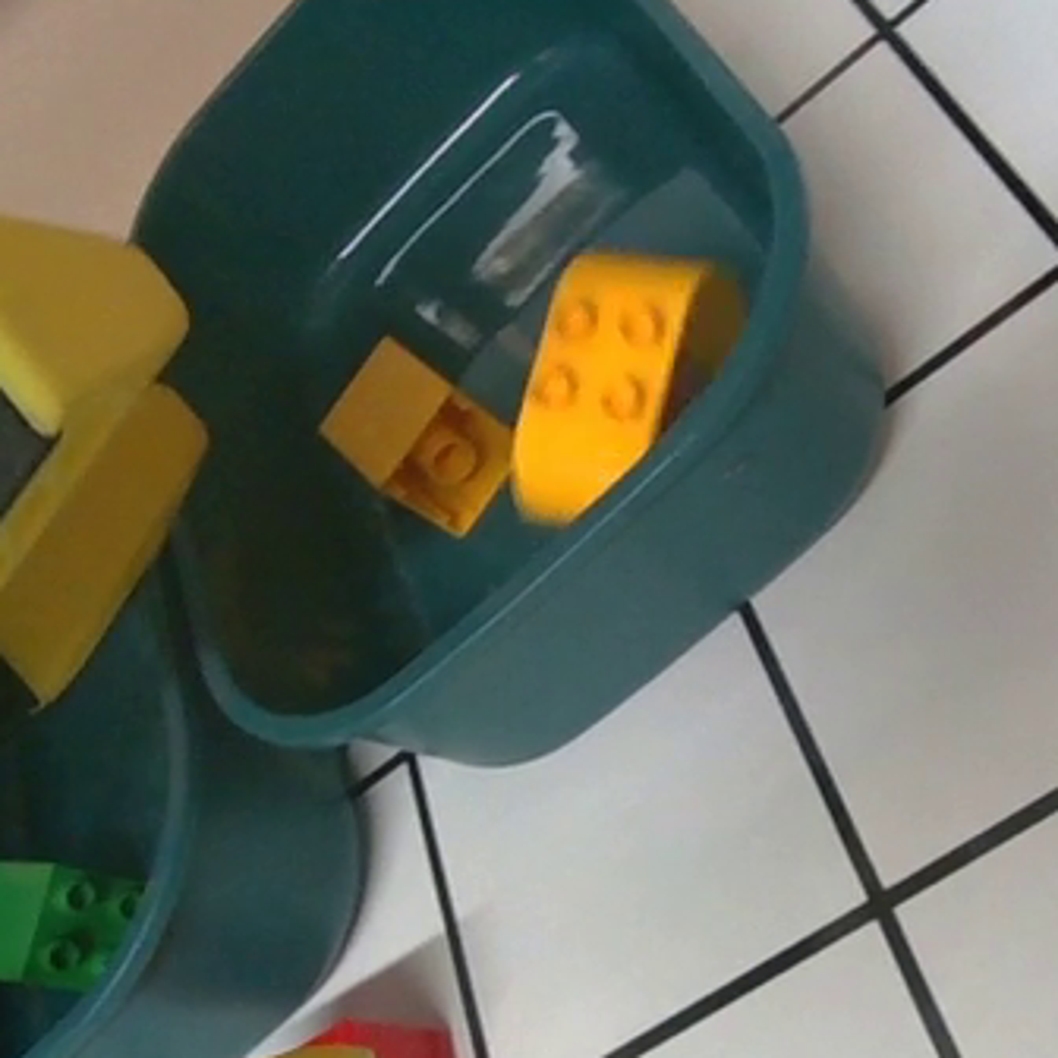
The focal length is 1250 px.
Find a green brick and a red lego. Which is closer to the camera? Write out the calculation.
Green brick: at (45, 924), depth ≈ 33.1 cm
Red lego: at (417, 1056), depth ≈ 27.4 cm
Compare the depths: 27.4 < 33.1
Closer to the camera: red lego
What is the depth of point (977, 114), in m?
0.292
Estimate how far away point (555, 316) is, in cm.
28.1
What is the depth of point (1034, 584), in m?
0.243
